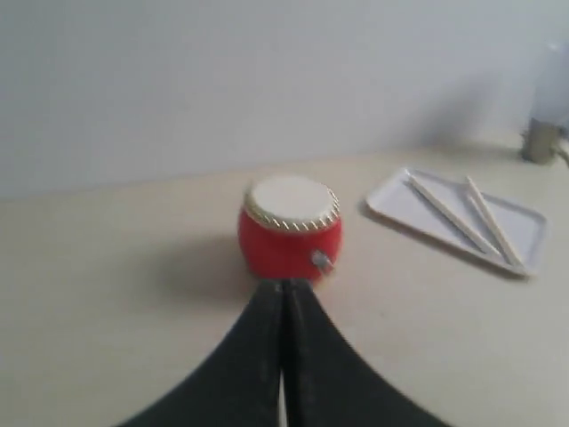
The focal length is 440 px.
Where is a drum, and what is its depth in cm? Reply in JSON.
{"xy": [289, 227], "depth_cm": 49.7}
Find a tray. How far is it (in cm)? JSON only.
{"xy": [533, 241], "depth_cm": 67.5}
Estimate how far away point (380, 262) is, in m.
0.610
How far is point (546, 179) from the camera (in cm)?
84.5
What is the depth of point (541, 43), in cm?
86.0
